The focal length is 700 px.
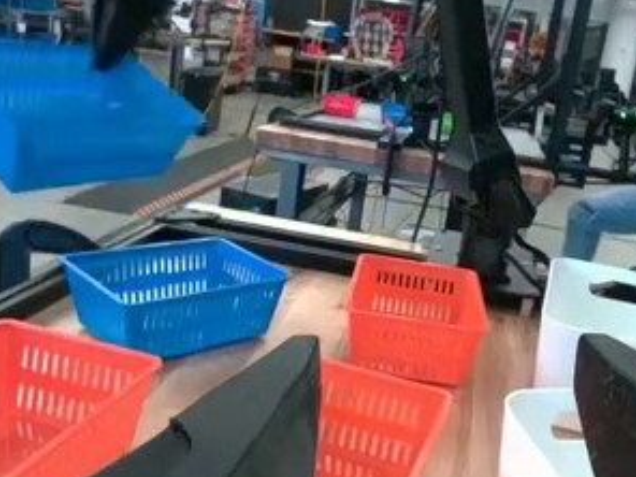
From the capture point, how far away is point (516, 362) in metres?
0.60

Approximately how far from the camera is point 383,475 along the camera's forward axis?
425 mm

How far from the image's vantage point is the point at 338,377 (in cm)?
44.1

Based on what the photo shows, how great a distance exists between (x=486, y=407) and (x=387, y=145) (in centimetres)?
134.7

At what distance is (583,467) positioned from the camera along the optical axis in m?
0.39

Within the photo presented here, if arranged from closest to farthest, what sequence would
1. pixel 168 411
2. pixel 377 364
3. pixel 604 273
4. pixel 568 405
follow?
1. pixel 568 405
2. pixel 168 411
3. pixel 377 364
4. pixel 604 273

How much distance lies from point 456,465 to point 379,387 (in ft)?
0.25

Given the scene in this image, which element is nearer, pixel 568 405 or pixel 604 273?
pixel 568 405

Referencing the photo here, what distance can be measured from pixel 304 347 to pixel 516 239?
71.5cm

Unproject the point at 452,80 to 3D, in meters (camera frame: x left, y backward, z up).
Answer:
(-0.132, -0.672, 0.154)

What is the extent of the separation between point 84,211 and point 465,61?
310.3cm

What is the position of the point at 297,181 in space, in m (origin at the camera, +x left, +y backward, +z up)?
(0.050, -1.953, 0.157)

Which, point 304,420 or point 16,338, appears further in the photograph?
point 16,338

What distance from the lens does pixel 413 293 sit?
2.153 feet

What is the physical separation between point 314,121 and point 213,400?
1975mm

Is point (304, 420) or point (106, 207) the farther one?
point (106, 207)

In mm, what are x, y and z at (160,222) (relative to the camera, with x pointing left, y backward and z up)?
(180, -833, 18)

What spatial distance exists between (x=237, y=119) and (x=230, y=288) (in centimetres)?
388.9

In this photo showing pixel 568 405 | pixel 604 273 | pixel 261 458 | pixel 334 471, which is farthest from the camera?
pixel 604 273

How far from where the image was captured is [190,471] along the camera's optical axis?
65 millimetres

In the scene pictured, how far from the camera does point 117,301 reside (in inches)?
20.08

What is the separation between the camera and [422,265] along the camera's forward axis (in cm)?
65.1

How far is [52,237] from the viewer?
2.253 feet
